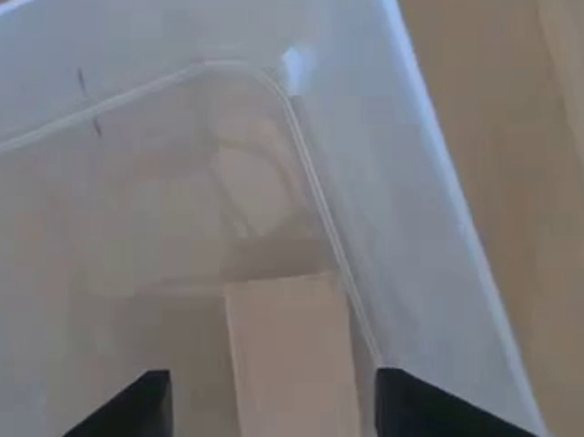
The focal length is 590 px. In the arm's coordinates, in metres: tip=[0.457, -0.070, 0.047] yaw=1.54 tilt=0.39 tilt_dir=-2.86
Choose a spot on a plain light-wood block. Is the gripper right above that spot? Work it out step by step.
Plain light-wood block: at (295, 403)
Going straight down, the gripper lands at: (279, 374)
Error right in the image ≈ 0.004 m
Error up in the image ≈ -0.008 m
Image right, in the arm's axes = (cos(yaw), sin(yaw)) = (cos(1.54), sin(1.54)) = (0.031, 1.000)
Image up, in the arm's axes = (-sin(yaw), cos(yaw)) = (-1.000, 0.031)
Move = error right × image right + error up × image up = 0.004 × (0.031, 1.000) + (-0.008) × (-1.000, 0.031) = (0.008, 0.004) m
Goal = tip + move = (0.457, -0.070) + (0.008, 0.004) = (0.465, -0.066) m
Distance to move = √(0.008² + 0.004²) = 0.009 m
Lined up (within 0.02 m)? 0.009 < 0.02, so yes
